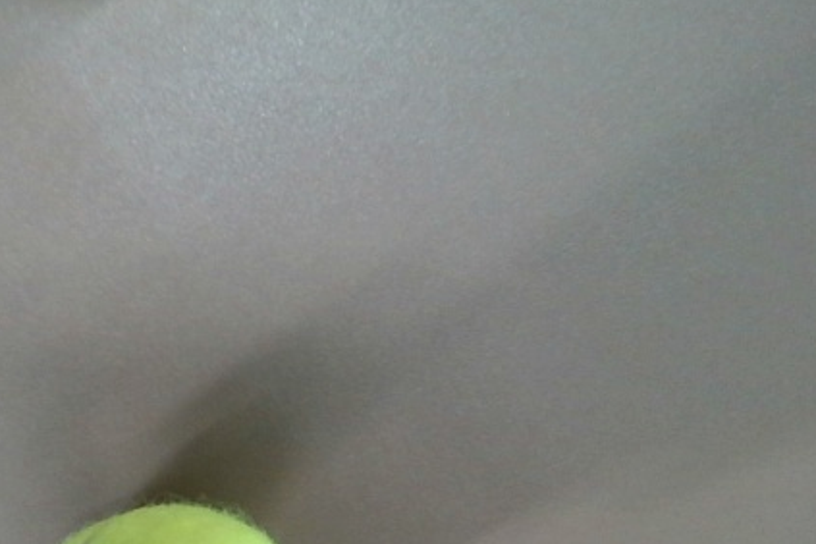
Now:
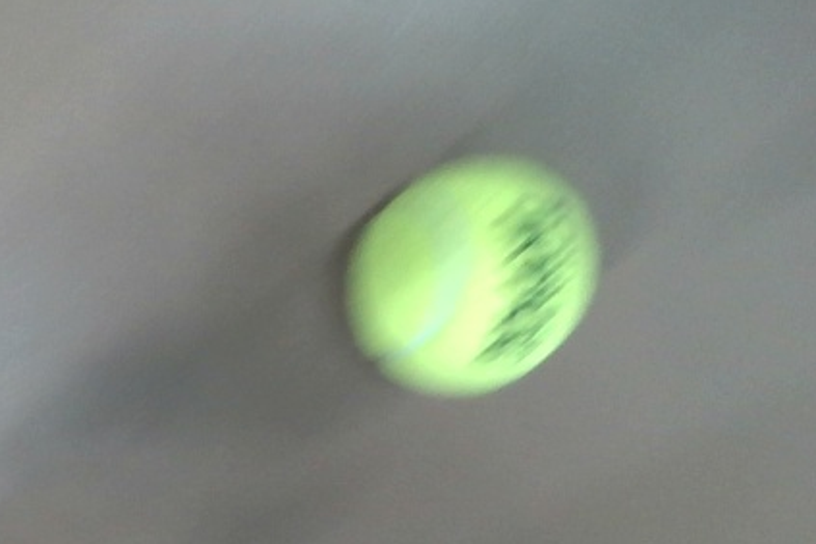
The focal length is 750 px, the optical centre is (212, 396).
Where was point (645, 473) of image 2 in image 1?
[414, 233]
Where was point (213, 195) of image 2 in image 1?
out of view
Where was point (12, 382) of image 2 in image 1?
out of view
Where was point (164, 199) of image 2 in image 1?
out of view
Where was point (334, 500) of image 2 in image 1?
out of view
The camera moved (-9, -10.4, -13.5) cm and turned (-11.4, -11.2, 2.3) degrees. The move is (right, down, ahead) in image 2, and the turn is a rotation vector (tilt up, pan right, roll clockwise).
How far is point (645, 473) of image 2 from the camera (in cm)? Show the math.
Match in image 1: (414, 233)
Lens distortion: small
Without the rotation = (414, 233) rotated by (11.4, 11.2, -2.3) degrees = (593, 34)
Parallax in y = 34 - 473 = -439 px
Pixels from centre = 34 - 396 = -362 px
Depth = (focal length · move down - pixels from centre · move ahead) / parallax = (750 · (-10.4) - (-362) · (-13.5)) / (-439) = (-7800 - 4887) / (-439) = -12687 / (-439) = 28.9 cm
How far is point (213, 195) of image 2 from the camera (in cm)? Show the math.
Match in image 1: out of view, so can't triangulate
Estimated depth ≈ 26.8 cm
